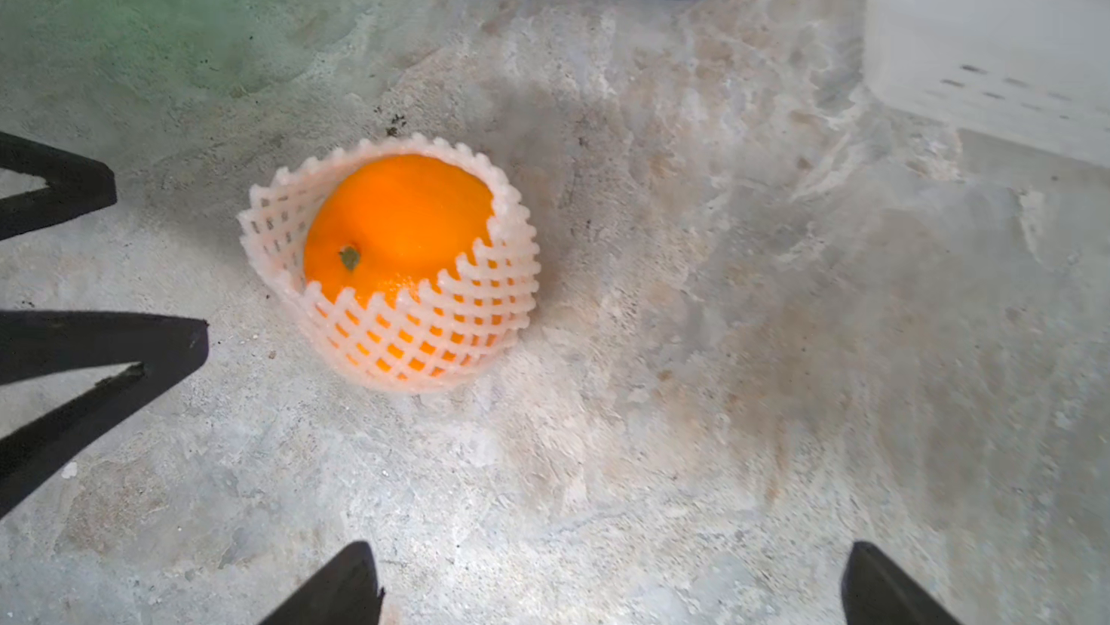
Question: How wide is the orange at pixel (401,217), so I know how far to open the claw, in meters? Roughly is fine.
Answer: About 0.06 m, judging by the image.

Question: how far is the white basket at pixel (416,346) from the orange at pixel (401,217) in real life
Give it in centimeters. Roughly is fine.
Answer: My estimate is 4 cm.

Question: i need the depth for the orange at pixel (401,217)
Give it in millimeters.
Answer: Roughly 168 mm.

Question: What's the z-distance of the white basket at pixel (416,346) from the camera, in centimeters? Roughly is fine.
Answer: The depth is 16 cm.

